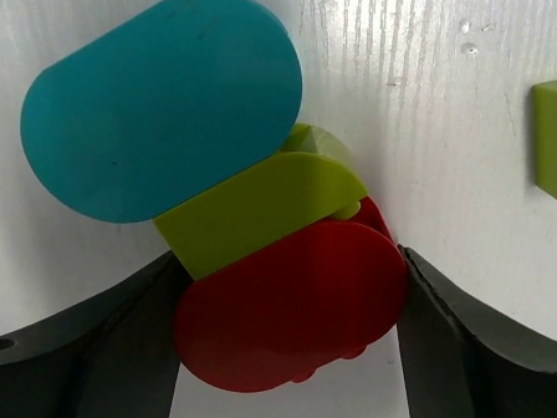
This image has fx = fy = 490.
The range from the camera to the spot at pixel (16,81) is 134mm.
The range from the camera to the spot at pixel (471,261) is 155mm.
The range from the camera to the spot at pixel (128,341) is 98mm.
